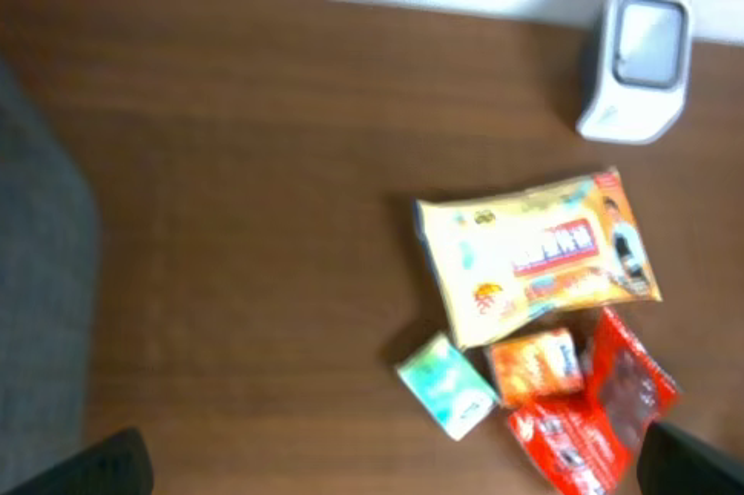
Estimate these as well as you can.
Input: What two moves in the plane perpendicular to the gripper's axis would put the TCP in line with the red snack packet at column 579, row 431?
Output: 0.147 meters to the right; 0.219 meters down
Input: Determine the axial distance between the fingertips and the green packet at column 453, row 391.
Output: 0.263 meters
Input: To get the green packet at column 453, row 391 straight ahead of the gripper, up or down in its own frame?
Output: down
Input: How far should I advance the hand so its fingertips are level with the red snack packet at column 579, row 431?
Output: 0.237 meters
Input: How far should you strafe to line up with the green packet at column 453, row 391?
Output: 0.046 meters to the right
